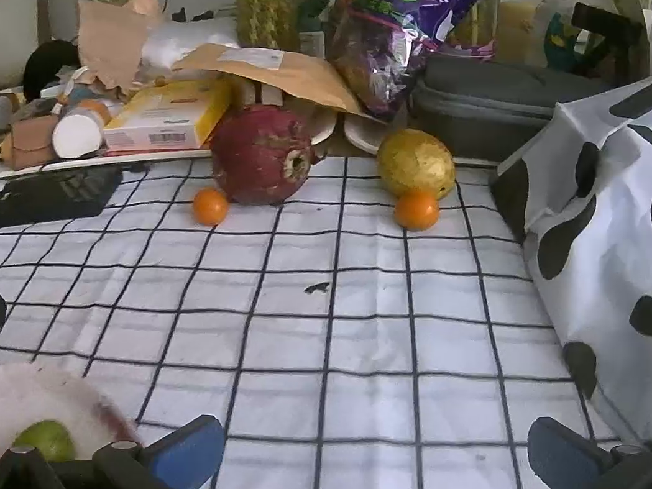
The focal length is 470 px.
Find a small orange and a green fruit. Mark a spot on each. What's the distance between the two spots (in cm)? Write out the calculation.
Small orange: at (210, 205), depth: about 31.8 cm
Green fruit: at (45, 438), depth: about 16.7 cm
Offset in the image plane: about 13.8 cm
Depth offset = 31.8 - 16.7 = 15.1 cm
Total distance = sqrt(offset in the image plane^2 + depth offset^2) = sqrt(13.8^2 + 15.1^2) = 20.5 cm
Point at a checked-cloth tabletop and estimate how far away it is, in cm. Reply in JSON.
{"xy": [358, 346], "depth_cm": 25.3}
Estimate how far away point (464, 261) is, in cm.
30.7
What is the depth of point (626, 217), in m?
0.256
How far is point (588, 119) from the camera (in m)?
0.291
